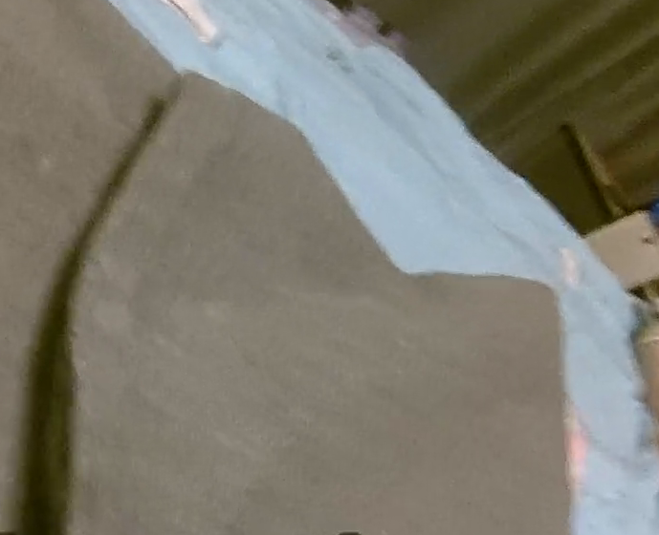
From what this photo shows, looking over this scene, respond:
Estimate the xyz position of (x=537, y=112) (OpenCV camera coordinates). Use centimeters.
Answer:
(47.6, -35.8, 155.7)

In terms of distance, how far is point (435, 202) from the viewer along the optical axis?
505 mm

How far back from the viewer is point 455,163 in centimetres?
59.9

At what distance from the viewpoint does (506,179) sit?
716 millimetres

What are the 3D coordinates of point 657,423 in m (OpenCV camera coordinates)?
(0.386, 0.161, 0.754)

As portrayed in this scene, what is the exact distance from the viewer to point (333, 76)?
47.3cm

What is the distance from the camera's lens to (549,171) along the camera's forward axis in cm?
157.9

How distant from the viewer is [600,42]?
1427mm

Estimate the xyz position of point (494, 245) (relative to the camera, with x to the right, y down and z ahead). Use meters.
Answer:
(0.133, -0.021, 0.568)

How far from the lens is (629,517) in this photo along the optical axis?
1.847 ft

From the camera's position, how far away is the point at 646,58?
1.45m

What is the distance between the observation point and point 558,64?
1.47 meters

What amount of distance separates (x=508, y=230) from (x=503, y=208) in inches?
1.34

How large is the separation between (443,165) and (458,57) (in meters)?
0.97

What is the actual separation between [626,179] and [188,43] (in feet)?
5.24
